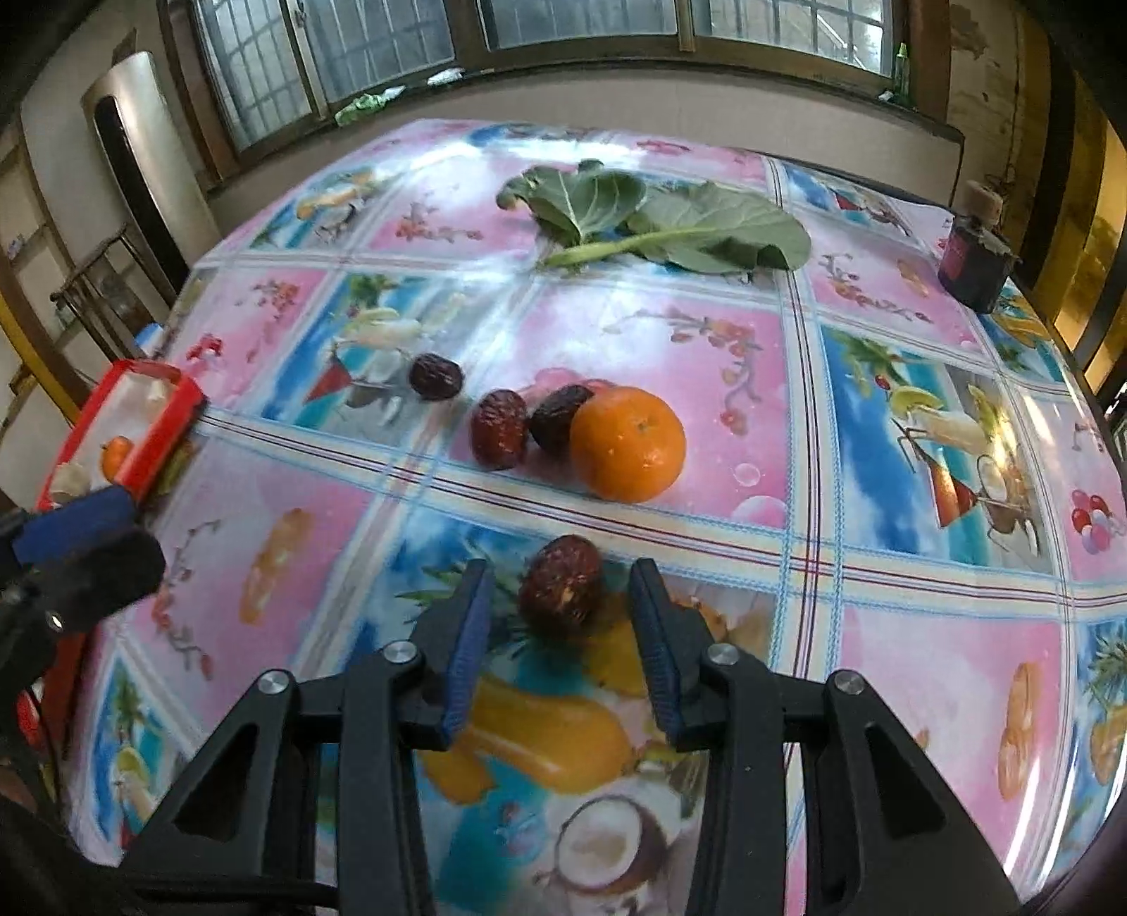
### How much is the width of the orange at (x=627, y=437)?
Maybe 1.4 inches.

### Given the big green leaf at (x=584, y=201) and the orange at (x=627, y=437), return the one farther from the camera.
The big green leaf is farther.

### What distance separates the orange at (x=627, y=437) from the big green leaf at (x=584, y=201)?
It comes to 8.1 inches.

